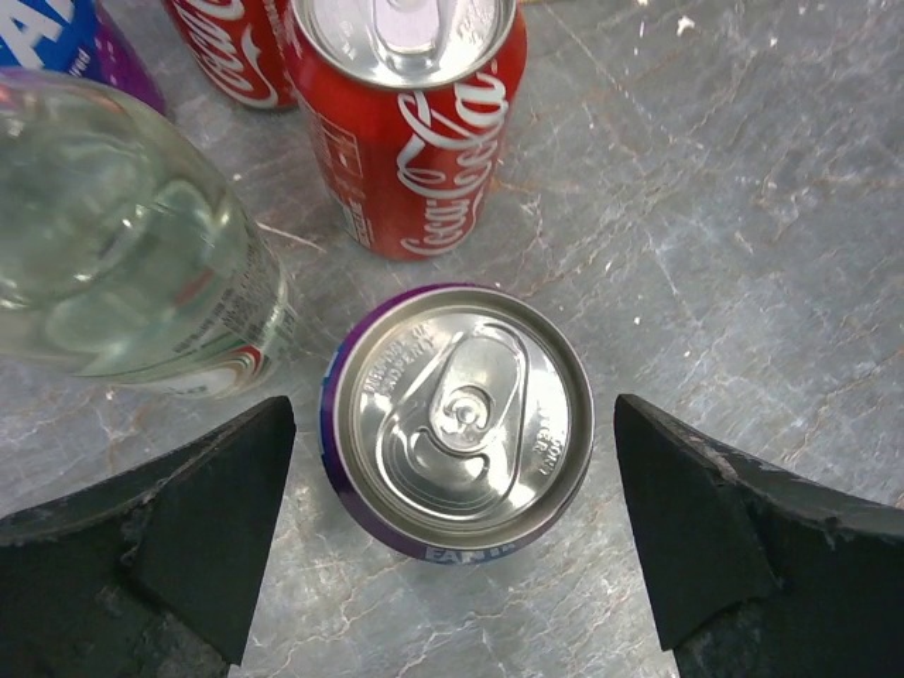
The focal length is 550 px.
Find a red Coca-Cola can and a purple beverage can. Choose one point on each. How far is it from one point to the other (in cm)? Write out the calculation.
Red Coca-Cola can: pixel (406, 84), depth ≈ 12.9 cm
Purple beverage can: pixel (456, 401), depth ≈ 13.6 cm
Offset across the image ≈ 7.6 cm
Depth offset = 13.6 − 12.9 = 0.7 cm
Total distance = √(offset across the image² + depth offset²) = √(7.6² + 0.7²) = 7.6 cm
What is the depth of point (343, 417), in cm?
13.1
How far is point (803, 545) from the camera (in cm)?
6.8
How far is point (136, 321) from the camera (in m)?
0.119
